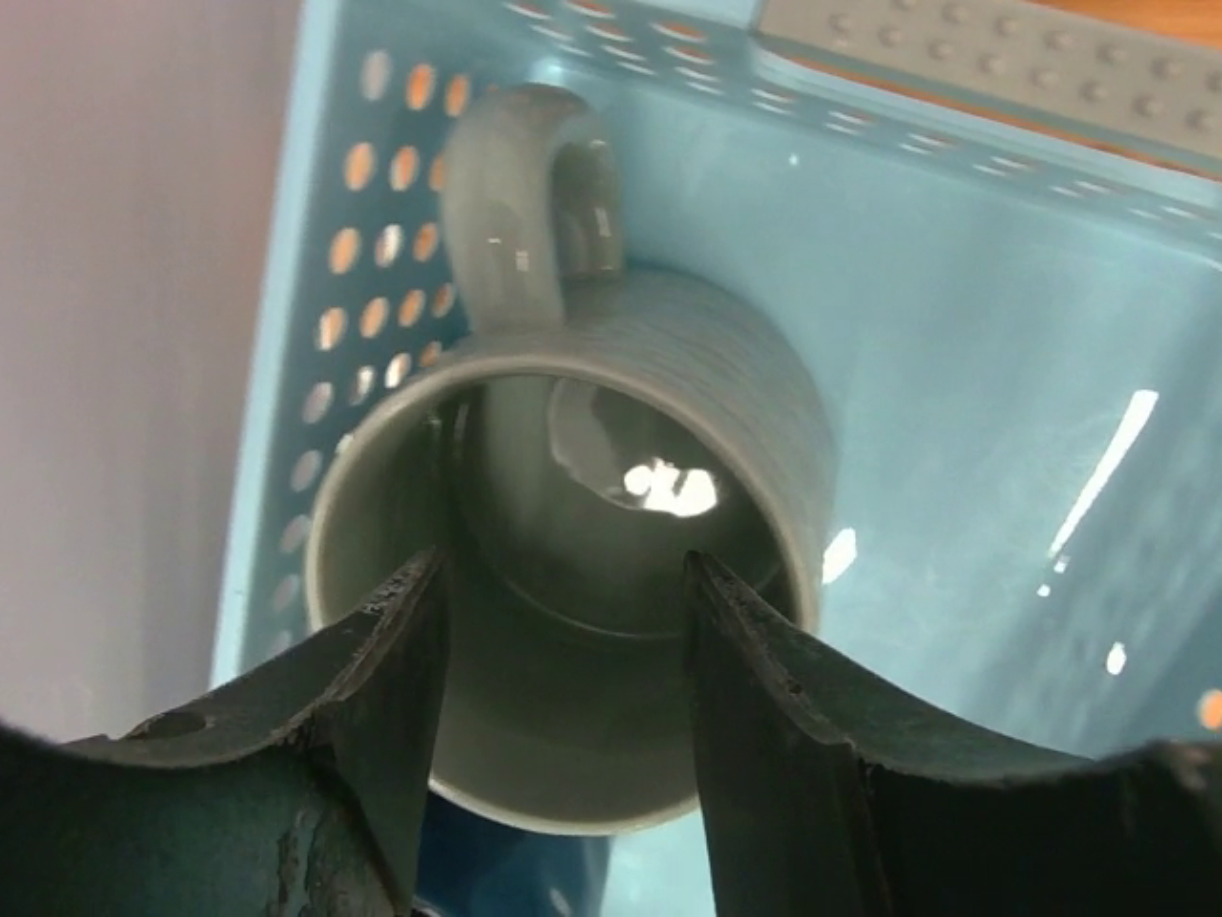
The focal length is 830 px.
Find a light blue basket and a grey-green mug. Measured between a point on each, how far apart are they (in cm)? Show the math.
Light blue basket: at (1074, 314), depth ≈ 17.6 cm
Grey-green mug: at (608, 444), depth ≈ 19.6 cm
Difference in the image plane ≈ 10.3 cm
Depth difference = 19.6 − 17.6 = 2.0 cm
Distance = √(difference in the image plane² + depth difference²) = √(10.3² + 2.0²) = 10.5 cm
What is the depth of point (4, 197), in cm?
16.3
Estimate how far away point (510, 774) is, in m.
0.160
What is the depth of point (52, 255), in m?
0.176
